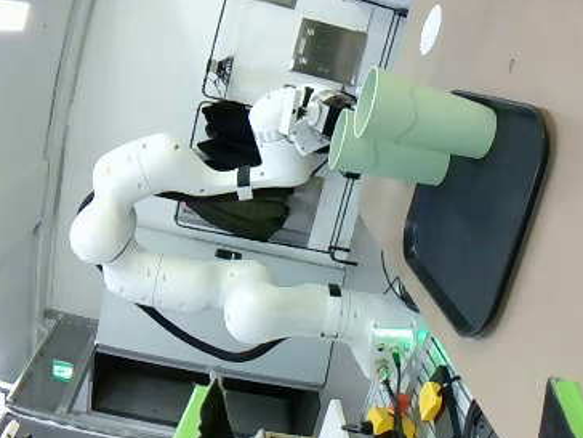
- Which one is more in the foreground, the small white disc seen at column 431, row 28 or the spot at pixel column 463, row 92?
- The spot at pixel column 463, row 92.
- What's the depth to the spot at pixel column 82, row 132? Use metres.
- Approx. 4.433 m.
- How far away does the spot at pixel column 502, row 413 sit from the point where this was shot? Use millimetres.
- Approx. 518 mm.
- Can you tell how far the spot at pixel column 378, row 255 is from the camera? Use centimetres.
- Approx. 402.7 cm.
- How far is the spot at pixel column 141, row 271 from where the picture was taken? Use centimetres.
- Approx. 110.0 cm.
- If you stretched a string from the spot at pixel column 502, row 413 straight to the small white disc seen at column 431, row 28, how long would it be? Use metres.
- Approx. 0.721 m.
